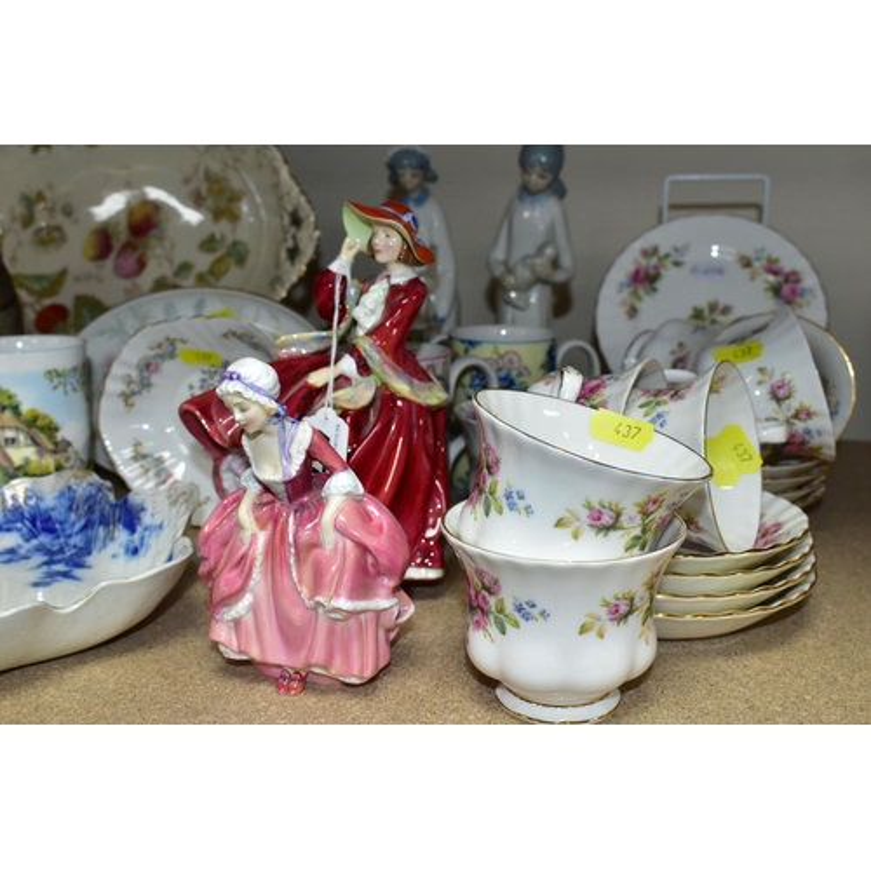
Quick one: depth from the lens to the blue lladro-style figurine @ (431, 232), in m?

0.830 m.

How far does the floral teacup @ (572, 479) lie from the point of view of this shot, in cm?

57.6 cm.

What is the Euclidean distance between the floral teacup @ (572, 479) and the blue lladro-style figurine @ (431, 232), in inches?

11.5 in.

